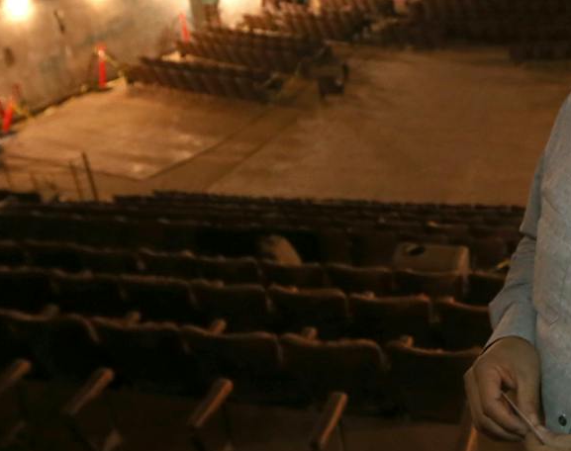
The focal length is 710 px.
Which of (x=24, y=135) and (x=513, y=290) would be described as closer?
(x=513, y=290)

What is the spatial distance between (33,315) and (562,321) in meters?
3.16

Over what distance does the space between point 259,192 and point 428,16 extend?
29.3 ft

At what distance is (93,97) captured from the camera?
15047 millimetres

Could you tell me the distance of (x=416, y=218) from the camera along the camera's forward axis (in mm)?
7080

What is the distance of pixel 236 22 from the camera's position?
19.4 meters

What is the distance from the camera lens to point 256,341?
11.7 ft

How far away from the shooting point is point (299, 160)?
10.5m

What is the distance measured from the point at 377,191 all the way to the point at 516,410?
322 inches

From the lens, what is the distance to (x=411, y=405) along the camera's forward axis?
12.0 ft

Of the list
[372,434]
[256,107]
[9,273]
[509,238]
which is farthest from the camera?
[256,107]

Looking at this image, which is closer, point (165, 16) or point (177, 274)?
point (177, 274)

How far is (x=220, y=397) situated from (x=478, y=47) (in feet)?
44.8

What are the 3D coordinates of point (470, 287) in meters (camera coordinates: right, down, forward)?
(1.27, 0.41, 4.78)

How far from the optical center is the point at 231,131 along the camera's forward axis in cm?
1202

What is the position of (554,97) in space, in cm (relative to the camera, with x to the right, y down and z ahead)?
(460, -219, 1152)

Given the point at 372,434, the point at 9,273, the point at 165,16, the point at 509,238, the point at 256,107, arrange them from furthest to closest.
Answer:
the point at 165,16
the point at 256,107
the point at 509,238
the point at 9,273
the point at 372,434

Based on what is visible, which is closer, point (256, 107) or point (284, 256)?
point (284, 256)

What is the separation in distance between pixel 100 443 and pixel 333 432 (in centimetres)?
120

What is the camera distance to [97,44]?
15921 millimetres

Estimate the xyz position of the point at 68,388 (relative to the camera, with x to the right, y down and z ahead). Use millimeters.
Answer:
(-1070, 794, 3803)

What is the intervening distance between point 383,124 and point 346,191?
92.9 inches

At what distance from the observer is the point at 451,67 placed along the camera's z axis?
1385 centimetres
